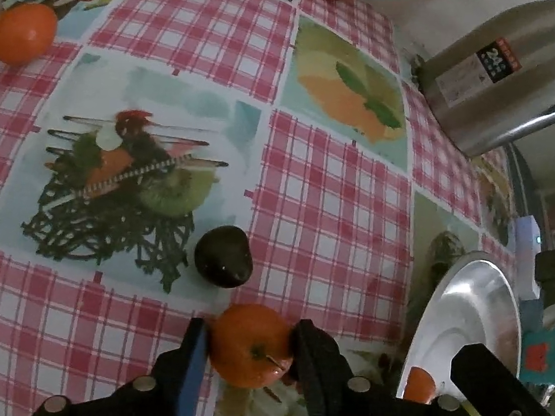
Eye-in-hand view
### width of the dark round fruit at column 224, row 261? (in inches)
Probably around 0.9 in.

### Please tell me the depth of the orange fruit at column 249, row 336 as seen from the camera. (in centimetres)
Estimated at 11.1 cm.

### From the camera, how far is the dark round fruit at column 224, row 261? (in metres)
Close to 0.123 m.

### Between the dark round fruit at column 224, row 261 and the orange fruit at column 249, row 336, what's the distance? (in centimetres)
It comes to 3.2 cm.

